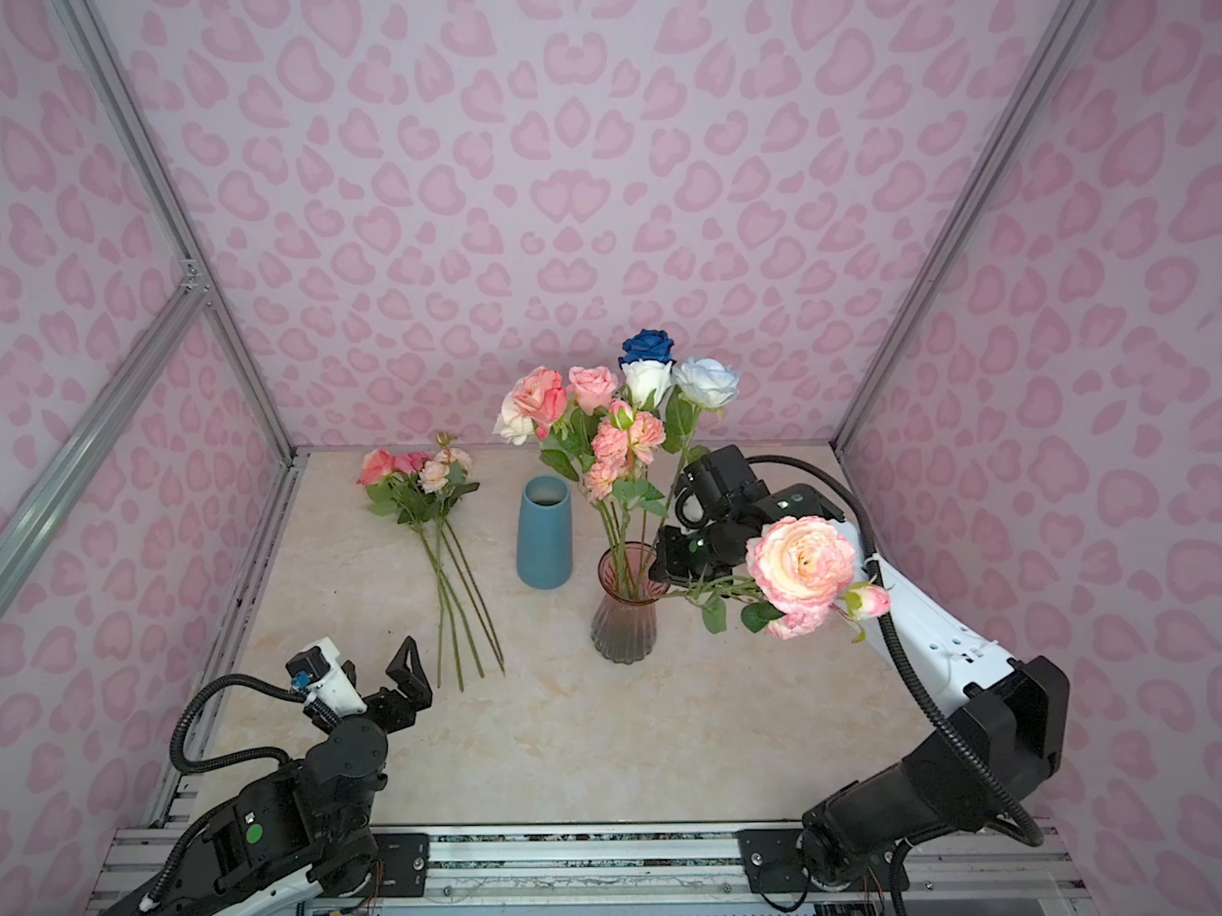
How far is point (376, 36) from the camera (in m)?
0.745
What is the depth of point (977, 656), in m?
0.447
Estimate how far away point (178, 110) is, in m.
0.792
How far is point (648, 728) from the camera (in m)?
0.867
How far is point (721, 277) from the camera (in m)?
0.987
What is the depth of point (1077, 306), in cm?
73.8
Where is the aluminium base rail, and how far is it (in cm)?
(413, 879), 73.5 cm
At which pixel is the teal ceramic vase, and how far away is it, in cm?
(544, 538), 93.3 cm
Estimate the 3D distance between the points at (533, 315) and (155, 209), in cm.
59.3
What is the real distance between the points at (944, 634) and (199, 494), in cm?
104.8
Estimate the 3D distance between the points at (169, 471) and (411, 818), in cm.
63.3
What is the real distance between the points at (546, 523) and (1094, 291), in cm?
75.3
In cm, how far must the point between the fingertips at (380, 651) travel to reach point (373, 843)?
21.3
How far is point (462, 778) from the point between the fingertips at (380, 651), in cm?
23.9
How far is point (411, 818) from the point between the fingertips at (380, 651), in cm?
25.2
